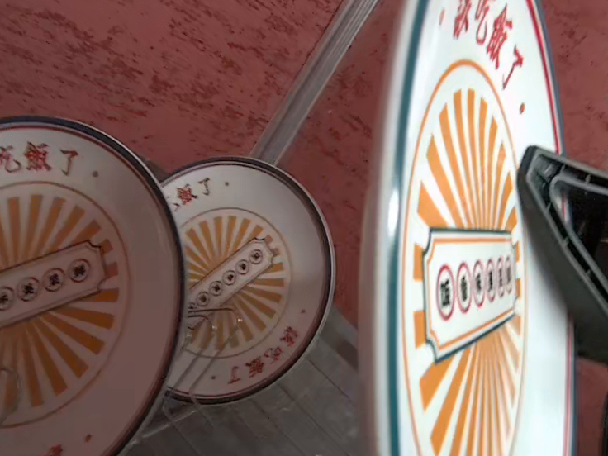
> Can you tell if the spot at [20, 210] is closer to the camera than the spot at [281, 38]?
A. Yes B. No
A. Yes
> Estimate depth: the spot at [143, 28].
A. 44 in B. 17 in C. 10 in D. 27 in
D. 27 in
> Checking: how far is the spot at [561, 221] from my camera right now?
A. 4 in B. 2 in C. 7 in D. 14 in
C. 7 in
> the depth at the spot at [504, 387]?
A. 6 in B. 3 in
A. 6 in
